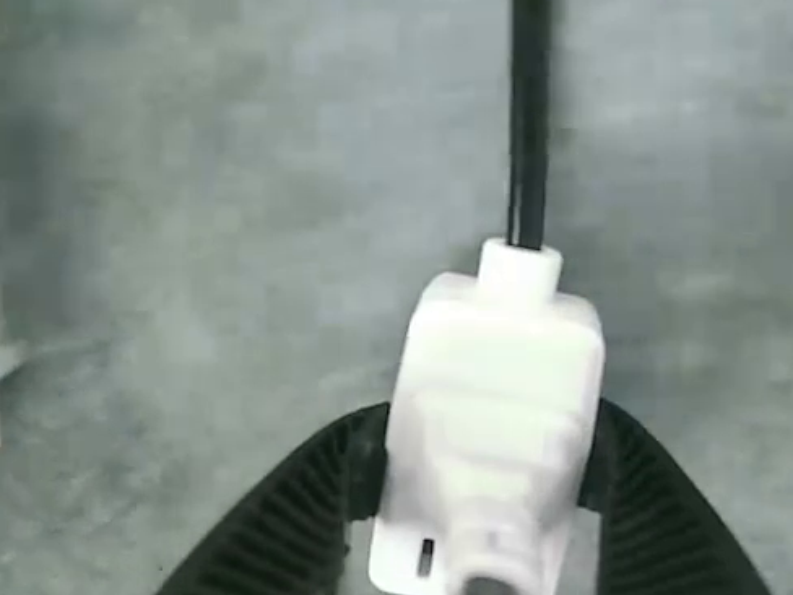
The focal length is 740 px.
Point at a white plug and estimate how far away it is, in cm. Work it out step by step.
Pixel: (498, 384)
Edge pixels: (390, 410), (588, 448)
Span in pixels = √((588 - 390)² + (448 - 410)²) = 202 px
Physical span ≈ 3.2 cm
Depth = focal length · physical span / span in pixels = 740 · 3.2 / 202 = 11.7 cm
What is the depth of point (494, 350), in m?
0.113
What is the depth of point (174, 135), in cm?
12.9
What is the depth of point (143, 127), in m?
0.130
